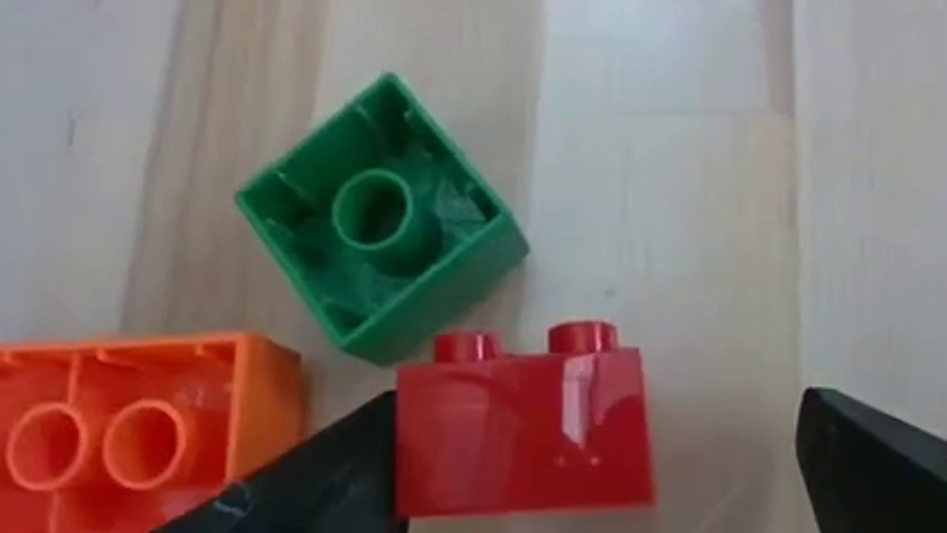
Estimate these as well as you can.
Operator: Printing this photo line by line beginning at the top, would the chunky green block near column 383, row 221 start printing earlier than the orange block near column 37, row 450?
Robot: Yes
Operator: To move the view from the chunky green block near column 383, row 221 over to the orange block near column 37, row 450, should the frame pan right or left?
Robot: Left
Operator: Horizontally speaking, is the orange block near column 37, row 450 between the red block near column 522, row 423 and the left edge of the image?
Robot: Yes
